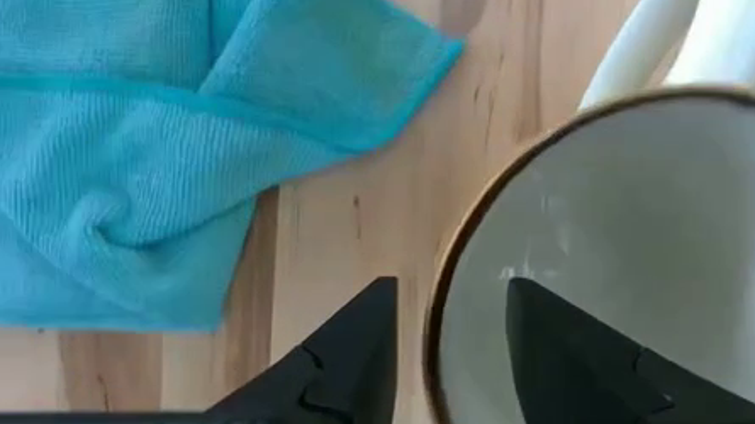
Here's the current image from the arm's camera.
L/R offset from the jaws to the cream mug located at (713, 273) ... right 5.9 cm
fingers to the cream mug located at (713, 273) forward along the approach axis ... 1.6 cm
